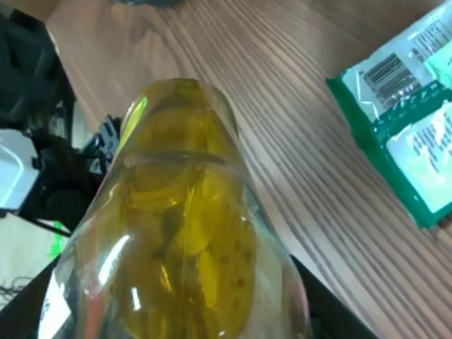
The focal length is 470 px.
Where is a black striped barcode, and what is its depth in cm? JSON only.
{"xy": [391, 80], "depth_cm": 35.9}
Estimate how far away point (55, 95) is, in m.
2.010
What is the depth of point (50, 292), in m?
0.075
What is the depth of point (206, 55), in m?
0.550
